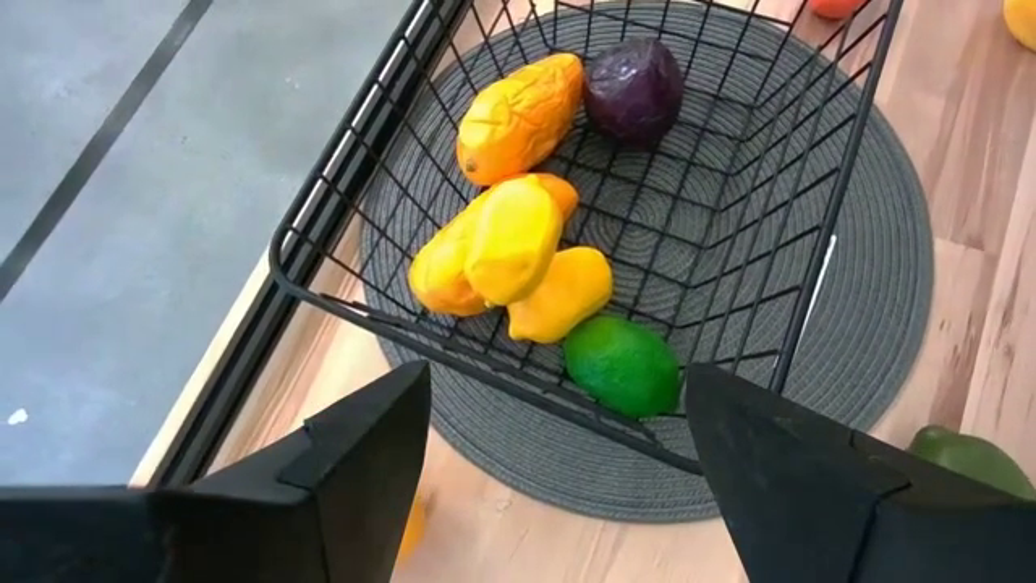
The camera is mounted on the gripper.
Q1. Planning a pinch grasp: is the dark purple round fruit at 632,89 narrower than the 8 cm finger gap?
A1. Yes.

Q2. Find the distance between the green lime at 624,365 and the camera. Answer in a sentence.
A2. Measured from the camera, the green lime at 624,365 is 28.0 cm away.

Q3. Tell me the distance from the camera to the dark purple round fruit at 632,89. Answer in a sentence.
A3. The range from the camera to the dark purple round fruit at 632,89 is 32.1 cm.

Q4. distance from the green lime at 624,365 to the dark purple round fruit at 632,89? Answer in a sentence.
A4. distance from the green lime at 624,365 to the dark purple round fruit at 632,89 is roughly 16.9 cm

